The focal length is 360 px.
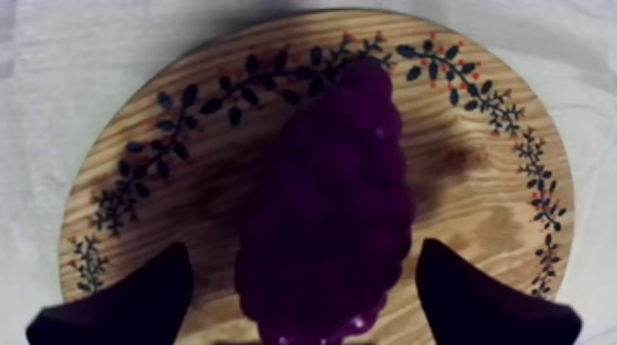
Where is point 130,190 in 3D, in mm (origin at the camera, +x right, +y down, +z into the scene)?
(-78, 7, 133)

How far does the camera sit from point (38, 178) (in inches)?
5.01

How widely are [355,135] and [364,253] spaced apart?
3.9 cm

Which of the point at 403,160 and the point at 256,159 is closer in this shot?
the point at 403,160

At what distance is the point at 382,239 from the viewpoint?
4.53 inches

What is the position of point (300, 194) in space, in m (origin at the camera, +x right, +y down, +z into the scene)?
(-0.005, 0.006, 0.111)

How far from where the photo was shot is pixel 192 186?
140mm

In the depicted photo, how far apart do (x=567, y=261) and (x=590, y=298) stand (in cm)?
9.5

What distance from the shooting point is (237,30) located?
0.126 metres

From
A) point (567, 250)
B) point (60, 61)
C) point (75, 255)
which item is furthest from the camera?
point (567, 250)

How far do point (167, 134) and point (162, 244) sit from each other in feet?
0.167

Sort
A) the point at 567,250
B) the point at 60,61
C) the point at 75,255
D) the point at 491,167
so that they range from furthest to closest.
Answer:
the point at 567,250 > the point at 491,167 > the point at 75,255 > the point at 60,61

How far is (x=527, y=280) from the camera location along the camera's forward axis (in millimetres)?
192

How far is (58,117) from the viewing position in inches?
4.79

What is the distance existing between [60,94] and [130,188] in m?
0.052

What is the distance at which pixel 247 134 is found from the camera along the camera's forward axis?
13.6 cm

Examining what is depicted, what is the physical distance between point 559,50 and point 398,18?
100 millimetres

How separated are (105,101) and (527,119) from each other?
0.193 m

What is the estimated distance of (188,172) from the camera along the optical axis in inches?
5.38

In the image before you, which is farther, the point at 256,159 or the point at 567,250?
the point at 567,250

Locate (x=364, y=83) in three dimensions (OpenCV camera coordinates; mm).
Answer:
(15, -29, 112)

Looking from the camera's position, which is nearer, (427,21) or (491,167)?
(427,21)

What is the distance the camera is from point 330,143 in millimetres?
110
